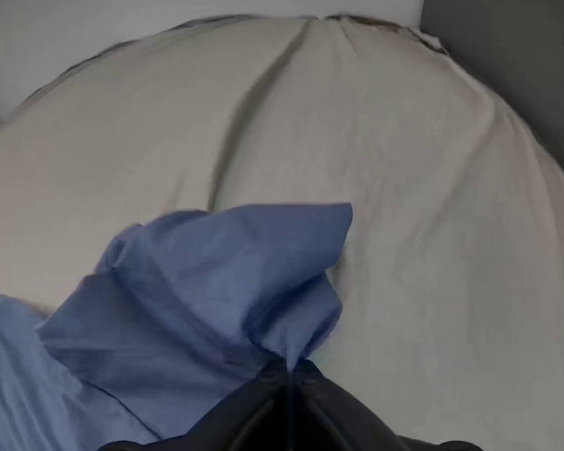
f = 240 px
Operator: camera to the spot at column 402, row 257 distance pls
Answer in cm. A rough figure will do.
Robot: 15 centimetres
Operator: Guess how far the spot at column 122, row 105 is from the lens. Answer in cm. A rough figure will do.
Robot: 30 centimetres
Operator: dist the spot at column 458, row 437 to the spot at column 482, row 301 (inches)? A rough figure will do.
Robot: 4 inches
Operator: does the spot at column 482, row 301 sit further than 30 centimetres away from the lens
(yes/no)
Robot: No
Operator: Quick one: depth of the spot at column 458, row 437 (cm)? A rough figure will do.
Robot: 8 centimetres
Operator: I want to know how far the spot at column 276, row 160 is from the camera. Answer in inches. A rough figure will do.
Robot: 8 inches
